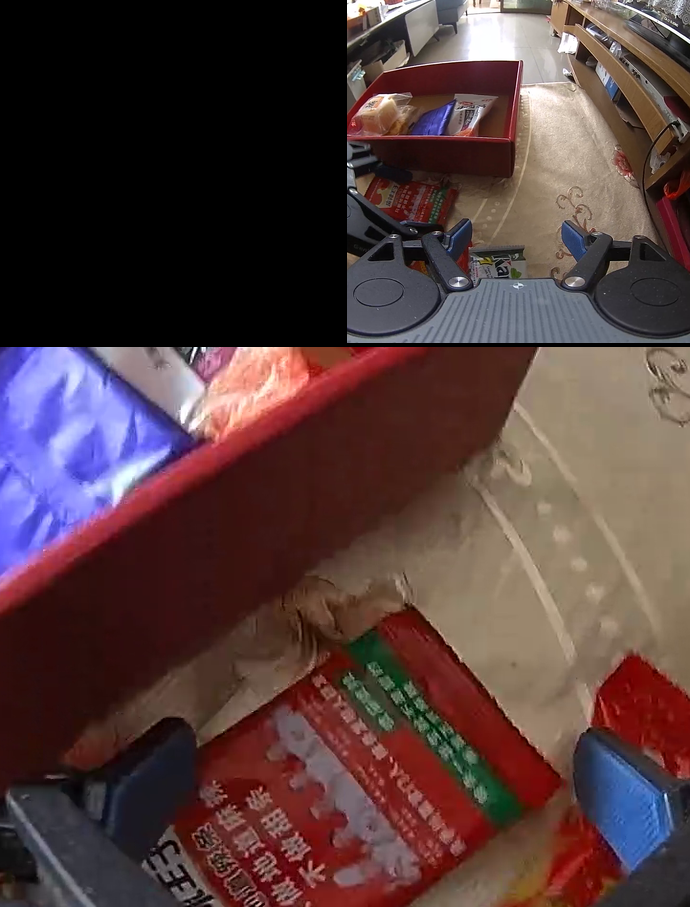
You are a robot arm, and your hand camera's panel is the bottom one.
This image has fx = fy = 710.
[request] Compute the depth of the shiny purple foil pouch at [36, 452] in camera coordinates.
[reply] 16.3 centimetres
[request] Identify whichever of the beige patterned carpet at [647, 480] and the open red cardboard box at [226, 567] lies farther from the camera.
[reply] the beige patterned carpet
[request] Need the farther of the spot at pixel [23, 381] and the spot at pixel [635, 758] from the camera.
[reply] the spot at pixel [23, 381]
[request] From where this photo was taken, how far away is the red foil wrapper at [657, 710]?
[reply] 16.9 centimetres
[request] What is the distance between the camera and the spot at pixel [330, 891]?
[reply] 14.7 centimetres
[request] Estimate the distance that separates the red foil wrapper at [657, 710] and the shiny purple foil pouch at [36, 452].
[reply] 17.0 centimetres
